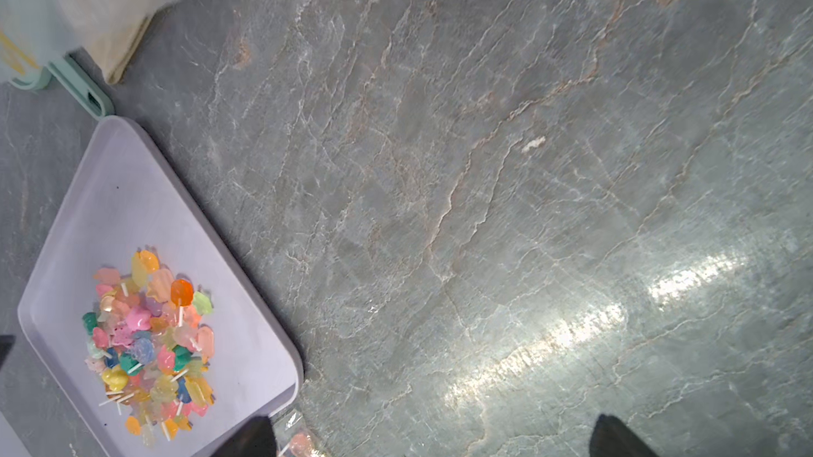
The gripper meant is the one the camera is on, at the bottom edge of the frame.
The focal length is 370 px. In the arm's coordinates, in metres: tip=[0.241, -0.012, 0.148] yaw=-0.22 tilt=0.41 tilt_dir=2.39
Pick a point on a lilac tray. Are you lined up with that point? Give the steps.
Lilac tray: pixel (127, 184)
Where the gripper would land: (512, 263)
Gap right in the picture ≈ -0.336 m
Gap up in the picture ≈ 0.027 m
Picture right, in the arm's axes = (cos(yaw), sin(yaw)) = (cos(-0.22), sin(-0.22)) = (0.976, -0.218)
Picture up, in the arm's axes = (-sin(yaw), cos(yaw)) = (0.218, 0.976)
Move = gap right × picture right + gap up × picture up = -0.336 × (0.976, -0.218) + 0.027 × (0.218, 0.976) = (-0.322, 0.100) m
Target = tip + move = (0.241, -0.012) + (-0.322, 0.100) = (-0.081, 0.088) m
Length of the move = √((-0.322)² + 0.100²) = 0.337 m
Lined up (within 0.02 m)? 0.337 ≥ 0.02, so no
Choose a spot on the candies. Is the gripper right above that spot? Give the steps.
Candies: pixel (149, 344)
Where the gripper would land: (512, 263)
Gap right in the picture ≈ -0.351 m
Gap up in the picture ≈ -0.125 m
Picture right, in the arm's axes = (cos(yaw), sin(yaw)) = (cos(-0.22), sin(-0.22)) = (0.976, -0.218)
Picture up, in the arm's axes = (-sin(yaw), cos(yaw)) = (0.218, 0.976)
Move = gap right × picture right + gap up × picture up = -0.351 × (0.976, -0.218) + (-0.125) × (0.218, 0.976) = (-0.370, -0.045) m
Target = tip + move = (0.241, -0.012) + (-0.370, -0.045) = (-0.129, -0.057) m
Length of the move = √((-0.370)² + (-0.045)²) = 0.373 m
Lined up (within 0.02 m)? 0.373 ≥ 0.02, so no
